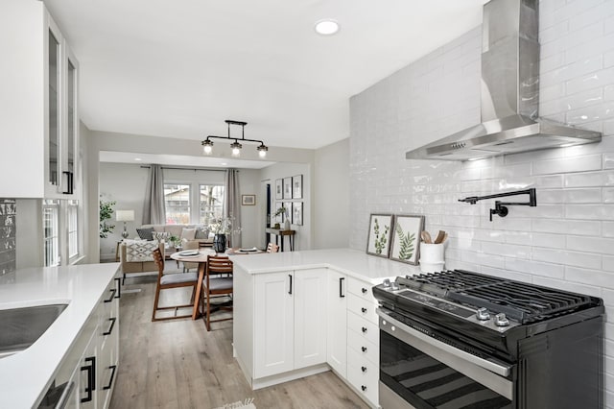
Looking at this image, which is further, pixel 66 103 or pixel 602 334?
pixel 66 103

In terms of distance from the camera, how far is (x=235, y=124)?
4.54m

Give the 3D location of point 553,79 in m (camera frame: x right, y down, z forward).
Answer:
(1.23, -0.63, 1.67)

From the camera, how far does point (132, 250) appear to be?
234 inches

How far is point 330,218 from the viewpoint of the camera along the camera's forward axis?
6.12 meters

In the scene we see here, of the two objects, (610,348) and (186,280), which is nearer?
(610,348)

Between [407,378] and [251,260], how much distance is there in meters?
1.50

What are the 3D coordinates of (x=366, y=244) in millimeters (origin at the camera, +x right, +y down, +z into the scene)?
(566, 382, 3211)

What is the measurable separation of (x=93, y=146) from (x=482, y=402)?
556cm

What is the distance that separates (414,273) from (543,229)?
793 millimetres

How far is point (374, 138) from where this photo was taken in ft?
10.2

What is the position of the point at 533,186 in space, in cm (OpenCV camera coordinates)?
(118, -9, 174)

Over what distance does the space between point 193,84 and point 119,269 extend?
177cm

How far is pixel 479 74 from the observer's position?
2.09m

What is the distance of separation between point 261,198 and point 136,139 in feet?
17.6

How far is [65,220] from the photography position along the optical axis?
3.71 metres

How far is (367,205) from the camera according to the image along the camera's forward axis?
3.19 meters

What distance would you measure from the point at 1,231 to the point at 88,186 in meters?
3.00

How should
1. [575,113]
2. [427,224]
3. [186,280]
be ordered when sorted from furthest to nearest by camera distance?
1. [186,280]
2. [427,224]
3. [575,113]

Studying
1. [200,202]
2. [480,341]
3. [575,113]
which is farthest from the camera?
[200,202]

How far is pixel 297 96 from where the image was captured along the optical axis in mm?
3508

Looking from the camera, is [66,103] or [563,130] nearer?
[563,130]

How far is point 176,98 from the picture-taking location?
140 inches
